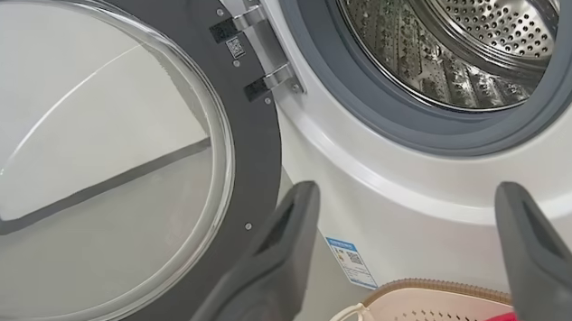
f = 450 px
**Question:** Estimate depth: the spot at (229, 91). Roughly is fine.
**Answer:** 50 centimeters

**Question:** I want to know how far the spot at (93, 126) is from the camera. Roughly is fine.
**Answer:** 45 centimeters

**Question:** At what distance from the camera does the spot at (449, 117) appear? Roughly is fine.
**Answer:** 45 centimeters

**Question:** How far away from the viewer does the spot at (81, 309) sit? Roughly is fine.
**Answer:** 47 centimeters

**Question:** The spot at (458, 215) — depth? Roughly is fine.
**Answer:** 45 centimeters

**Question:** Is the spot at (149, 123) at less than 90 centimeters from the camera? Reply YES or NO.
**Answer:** YES

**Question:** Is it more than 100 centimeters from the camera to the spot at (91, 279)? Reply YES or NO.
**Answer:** NO

